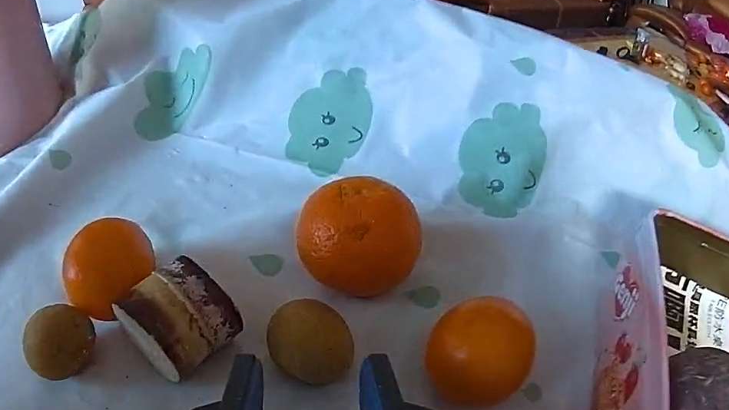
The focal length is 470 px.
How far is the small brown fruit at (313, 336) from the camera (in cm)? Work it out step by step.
Actual size ≈ 2.5 cm
Endpoints: (293, 377), (329, 306)
Size in the image = sqrt((329 - 293)^2 + (377 - 306)^2) = 80 px
Distance = focal length * actual size / size in the image = 470 * 2.5 / 80 = 14.7 cm
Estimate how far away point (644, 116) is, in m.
0.20
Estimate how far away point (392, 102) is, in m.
0.24
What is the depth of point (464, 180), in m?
0.22
